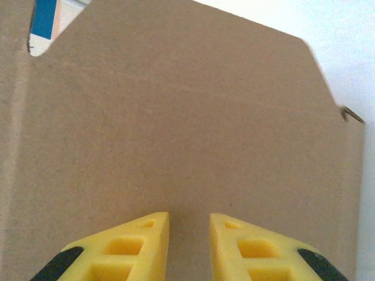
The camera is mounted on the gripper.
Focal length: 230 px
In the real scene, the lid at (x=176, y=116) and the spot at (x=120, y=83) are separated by 2.8 centimetres, point to point.
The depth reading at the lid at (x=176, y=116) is 10.4 centimetres.
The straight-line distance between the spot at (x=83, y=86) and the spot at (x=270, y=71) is 10.0 centimetres.
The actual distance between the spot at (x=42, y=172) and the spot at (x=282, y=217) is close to 11.7 centimetres.
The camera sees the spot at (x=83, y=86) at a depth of 8.9 centimetres.
